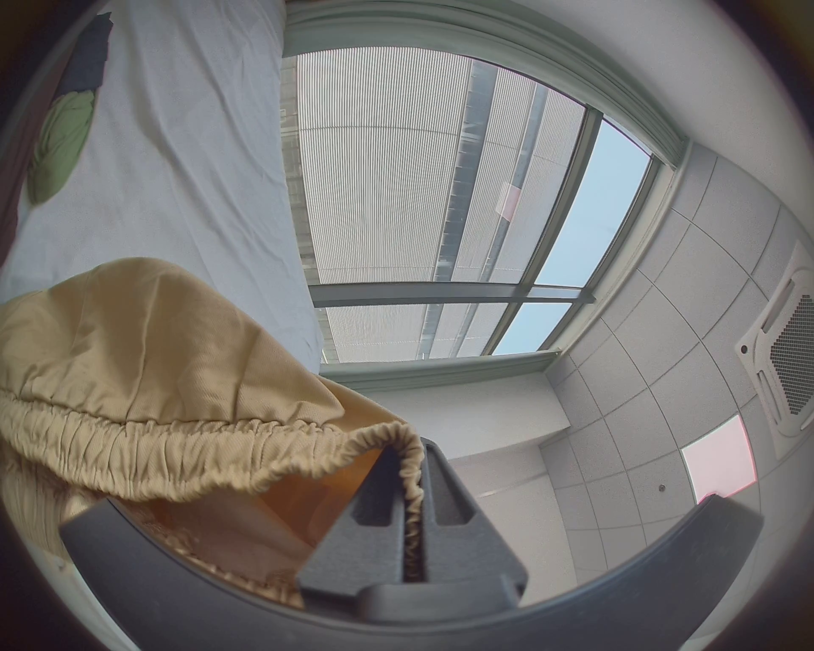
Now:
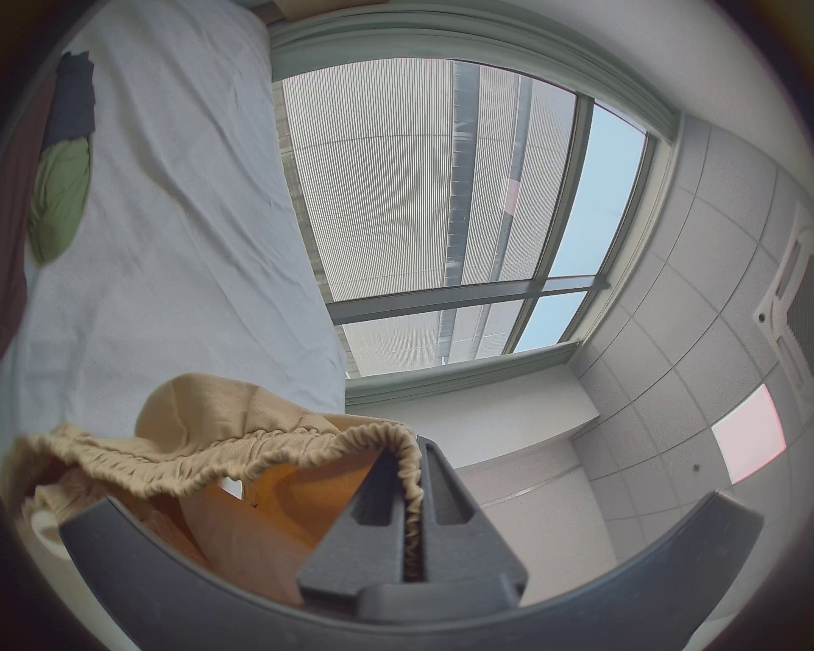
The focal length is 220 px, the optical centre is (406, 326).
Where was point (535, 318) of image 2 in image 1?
[517, 323]
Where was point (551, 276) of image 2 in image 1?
[537, 283]
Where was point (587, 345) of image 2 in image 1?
[566, 356]
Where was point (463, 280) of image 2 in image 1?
[452, 279]
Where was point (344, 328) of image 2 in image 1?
[327, 313]
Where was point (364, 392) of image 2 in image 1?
[339, 378]
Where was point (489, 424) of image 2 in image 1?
[461, 423]
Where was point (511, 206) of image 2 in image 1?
[509, 212]
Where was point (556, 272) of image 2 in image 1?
[542, 280]
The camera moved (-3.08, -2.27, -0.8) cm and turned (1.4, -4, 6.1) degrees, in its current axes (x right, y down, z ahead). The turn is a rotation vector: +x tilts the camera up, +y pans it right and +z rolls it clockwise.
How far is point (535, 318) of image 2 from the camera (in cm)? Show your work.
Same point in image 1: (517, 323)
Lens distortion: too large to triangulate
Depth ≈ 200.7 cm
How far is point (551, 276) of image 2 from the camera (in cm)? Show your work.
Same point in image 1: (537, 283)
Lens distortion: too large to triangulate
Depth ≈ 172.4 cm
